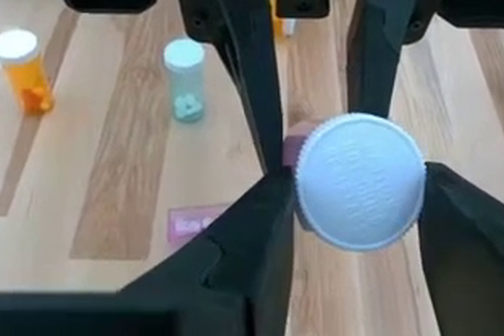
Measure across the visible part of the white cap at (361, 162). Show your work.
Actual span ≈ 2.6 cm
Edges: (361, 113), (361, 249)
Span in the image = 249 - 113 = 136 px
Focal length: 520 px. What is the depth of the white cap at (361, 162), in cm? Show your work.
Distance = focal length × actual span / span in the image = 520 × 2.6 / 136 = 9.9 cm
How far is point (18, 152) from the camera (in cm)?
35.3
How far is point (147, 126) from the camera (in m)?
0.381
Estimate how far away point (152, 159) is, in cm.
36.3
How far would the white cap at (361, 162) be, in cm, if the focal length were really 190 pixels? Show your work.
Distance = focal length × actual span / span in the image = 190 × 2.6 / 136 = 3.6 cm
